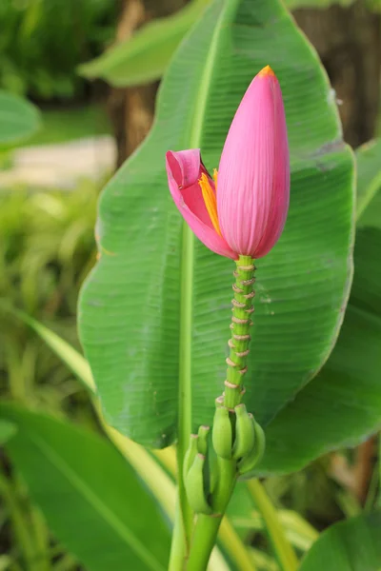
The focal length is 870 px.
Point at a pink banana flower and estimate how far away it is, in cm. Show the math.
Pixel: (240, 178)
Edge pixels: (215, 252), (272, 71)
Apparent size = √((272 - 215)² + (252 - 71)²) = 190 px
Actual size ≈ 12.4 cm
Depth = focal length × actual size / apparent size = 870 × 12.4 / 190 = 56.8 cm
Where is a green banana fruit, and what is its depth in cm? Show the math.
Pixel: (197, 486)
Edge pixels: (196, 454), (199, 513)
Apparent size = √((199 - 196)² + (513 - 454)²) = 59 px
Actual size ≈ 4.3 cm
Depth = focal length × actual size / apparent size = 870 × 4.3 / 59 = 63.4 cm
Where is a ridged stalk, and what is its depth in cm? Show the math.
Pixel: (239, 330)
Edge pixels: (231, 408), (247, 256)
Apparent size = √((247 - 231)² + (408 - 256)²) = 153 px
Actual size ≈ 10.6 cm
Depth = focal length × actual size / apparent size = 870 × 10.6 / 153 = 60.3 cm
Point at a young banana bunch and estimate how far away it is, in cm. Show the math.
Pixel: (223, 447)
Edge pixels: (189, 502), (248, 413)
Apparent size = √((248 - 189)² + (502 - 413)²) = 107 px
Actual size ≈ 7.8 cm
Depth = focal length × actual size / apparent size = 870 × 7.8 / 107 = 63.4 cm
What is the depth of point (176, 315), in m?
0.754
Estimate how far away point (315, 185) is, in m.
0.754
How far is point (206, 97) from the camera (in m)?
0.788
